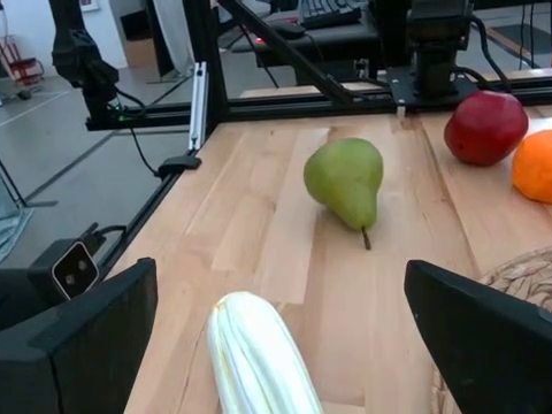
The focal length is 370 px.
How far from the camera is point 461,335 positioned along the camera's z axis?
0.283 ft

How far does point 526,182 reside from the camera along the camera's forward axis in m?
0.377

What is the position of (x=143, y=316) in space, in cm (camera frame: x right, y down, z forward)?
(-3.3, 2.7, 9.1)

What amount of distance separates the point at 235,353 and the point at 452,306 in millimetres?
160

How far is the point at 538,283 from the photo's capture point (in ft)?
0.930

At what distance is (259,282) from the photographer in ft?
1.070

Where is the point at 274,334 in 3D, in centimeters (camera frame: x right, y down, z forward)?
(-0.1, 7.7, 22.7)

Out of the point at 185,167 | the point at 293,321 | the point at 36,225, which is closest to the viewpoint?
the point at 293,321

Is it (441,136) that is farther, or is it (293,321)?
(441,136)

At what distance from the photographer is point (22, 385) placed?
4.9cm

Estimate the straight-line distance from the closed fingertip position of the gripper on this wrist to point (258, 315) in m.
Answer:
0.139

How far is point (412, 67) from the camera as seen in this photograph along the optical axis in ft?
2.304

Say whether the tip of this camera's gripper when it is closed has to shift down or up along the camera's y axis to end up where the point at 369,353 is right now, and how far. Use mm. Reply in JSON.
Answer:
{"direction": "down", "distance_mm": 81}

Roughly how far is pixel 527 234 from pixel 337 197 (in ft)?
0.555

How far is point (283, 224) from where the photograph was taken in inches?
15.47

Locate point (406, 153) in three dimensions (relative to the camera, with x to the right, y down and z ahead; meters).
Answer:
(0.167, -0.069, 0.493)

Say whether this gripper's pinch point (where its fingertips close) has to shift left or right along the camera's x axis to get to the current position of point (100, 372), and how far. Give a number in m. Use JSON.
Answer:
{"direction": "left", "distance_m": 0.038}

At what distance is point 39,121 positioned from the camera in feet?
11.318

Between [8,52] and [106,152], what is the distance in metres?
2.463

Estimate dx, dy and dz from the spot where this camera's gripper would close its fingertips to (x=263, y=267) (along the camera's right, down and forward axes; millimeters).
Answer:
(-15, 36, 232)

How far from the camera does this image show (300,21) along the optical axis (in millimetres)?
959

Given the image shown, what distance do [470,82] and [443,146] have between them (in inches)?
7.15

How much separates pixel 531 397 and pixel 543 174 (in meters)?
0.360

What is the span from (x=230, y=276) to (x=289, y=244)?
66 millimetres

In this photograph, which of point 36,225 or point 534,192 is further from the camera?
point 36,225

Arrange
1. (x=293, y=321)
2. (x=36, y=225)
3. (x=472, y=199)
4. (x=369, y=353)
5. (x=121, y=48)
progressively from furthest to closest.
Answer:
(x=121, y=48) → (x=36, y=225) → (x=472, y=199) → (x=293, y=321) → (x=369, y=353)

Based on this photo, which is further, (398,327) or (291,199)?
(291,199)
